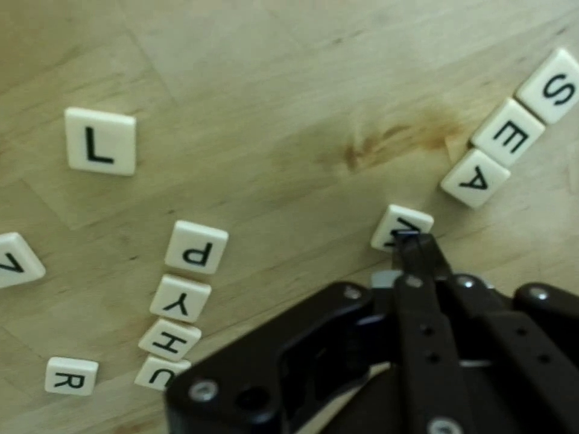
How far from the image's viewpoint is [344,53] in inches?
5.17

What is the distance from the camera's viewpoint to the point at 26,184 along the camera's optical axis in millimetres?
149

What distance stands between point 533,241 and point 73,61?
0.577ft

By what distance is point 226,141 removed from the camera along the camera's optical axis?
0.14 meters

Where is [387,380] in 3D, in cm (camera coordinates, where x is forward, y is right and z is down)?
(8.9, 2.0, 3.4)

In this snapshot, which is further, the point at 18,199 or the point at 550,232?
the point at 550,232

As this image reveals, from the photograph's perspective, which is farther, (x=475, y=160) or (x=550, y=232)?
(x=550, y=232)

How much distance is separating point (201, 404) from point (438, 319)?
0.176ft

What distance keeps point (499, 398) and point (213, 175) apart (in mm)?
107

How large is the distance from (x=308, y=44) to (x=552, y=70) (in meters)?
0.08

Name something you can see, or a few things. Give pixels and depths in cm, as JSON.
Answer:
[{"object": "white letter tile", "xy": [399, 220], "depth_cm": 16.4}]

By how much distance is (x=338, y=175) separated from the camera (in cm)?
15.4

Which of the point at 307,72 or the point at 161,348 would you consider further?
the point at 161,348

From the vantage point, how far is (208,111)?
13.9 cm

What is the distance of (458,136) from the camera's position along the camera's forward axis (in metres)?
0.15

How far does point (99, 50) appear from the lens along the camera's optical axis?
5.04 inches

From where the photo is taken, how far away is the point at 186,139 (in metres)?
0.14

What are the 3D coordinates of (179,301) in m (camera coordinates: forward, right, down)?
(0.175, -0.042, 0.032)
